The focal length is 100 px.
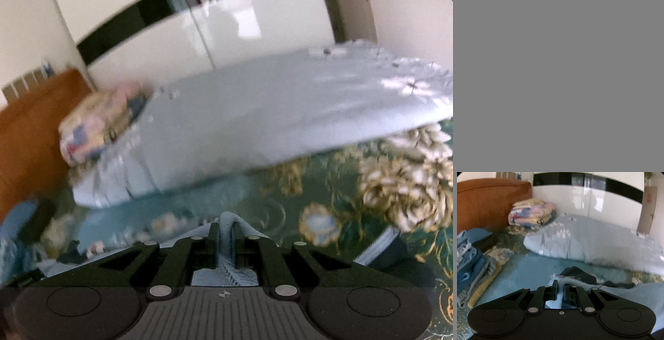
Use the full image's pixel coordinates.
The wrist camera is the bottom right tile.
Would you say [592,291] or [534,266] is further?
[534,266]

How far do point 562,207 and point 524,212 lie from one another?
2.906 ft

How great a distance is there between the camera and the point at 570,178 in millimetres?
1200

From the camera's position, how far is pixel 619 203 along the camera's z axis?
125.3cm

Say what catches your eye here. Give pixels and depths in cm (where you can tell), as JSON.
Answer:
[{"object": "pale blue duvet", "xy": [592, 240], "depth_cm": 55.7}, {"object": "bed", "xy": [534, 270], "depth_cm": 43.4}, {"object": "glossy white wardrobe", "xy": [586, 197], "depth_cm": 135.8}, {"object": "light-blue fleece garment", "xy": [631, 296]}, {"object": "folded pastel quilt", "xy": [530, 213], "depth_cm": 84.4}, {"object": "orange-brown headboard", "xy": [482, 204]}]

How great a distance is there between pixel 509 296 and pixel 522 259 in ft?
1.50

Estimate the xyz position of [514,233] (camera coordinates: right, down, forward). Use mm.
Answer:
(-434, -227, 780)

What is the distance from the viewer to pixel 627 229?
42.02 inches

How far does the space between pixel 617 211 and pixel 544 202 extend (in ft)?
4.02

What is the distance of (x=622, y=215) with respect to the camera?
4.440 feet

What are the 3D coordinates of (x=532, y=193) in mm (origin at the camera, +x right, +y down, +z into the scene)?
(-552, -1215, 1441)

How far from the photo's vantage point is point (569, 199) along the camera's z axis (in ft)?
4.67

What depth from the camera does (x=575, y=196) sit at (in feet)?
4.53

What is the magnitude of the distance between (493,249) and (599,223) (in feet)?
3.67

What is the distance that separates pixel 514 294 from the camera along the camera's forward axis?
7.9 centimetres

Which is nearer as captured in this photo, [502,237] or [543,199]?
[502,237]

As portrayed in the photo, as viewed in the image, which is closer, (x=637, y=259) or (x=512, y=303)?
(x=512, y=303)

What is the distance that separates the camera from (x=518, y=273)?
1.327ft
